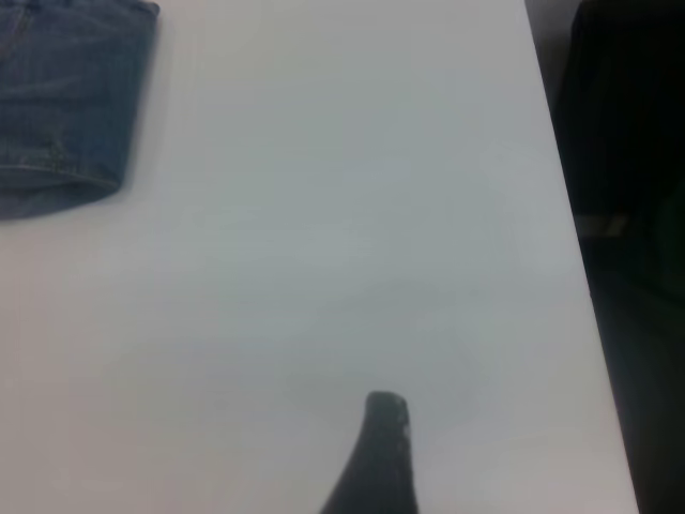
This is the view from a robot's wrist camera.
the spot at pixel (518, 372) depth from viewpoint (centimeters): 44.7
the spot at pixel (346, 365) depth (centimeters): 44.9
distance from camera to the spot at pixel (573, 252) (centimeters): 49.5
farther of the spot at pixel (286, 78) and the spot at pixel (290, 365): spot at pixel (286, 78)
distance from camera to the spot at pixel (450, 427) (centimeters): 10.7
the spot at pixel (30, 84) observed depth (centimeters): 54.3
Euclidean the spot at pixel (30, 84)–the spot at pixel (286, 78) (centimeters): 21.4
